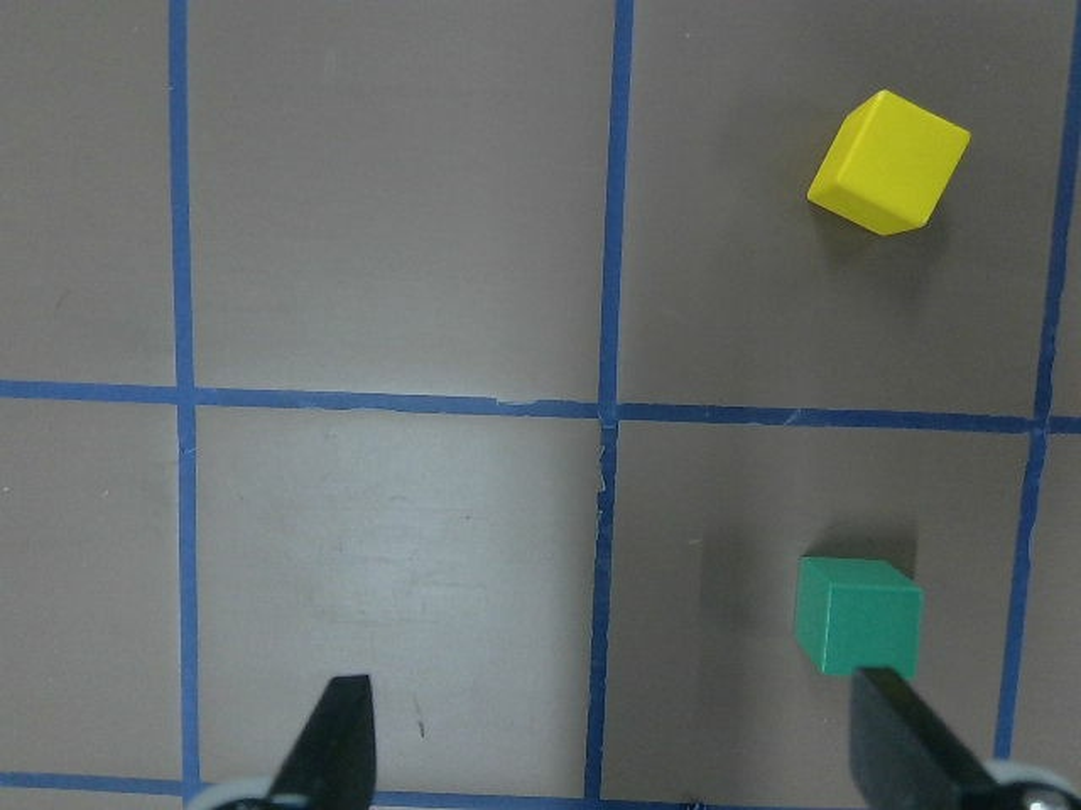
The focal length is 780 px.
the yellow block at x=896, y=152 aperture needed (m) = 0.06
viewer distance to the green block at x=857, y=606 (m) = 0.40
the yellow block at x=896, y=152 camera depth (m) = 0.38
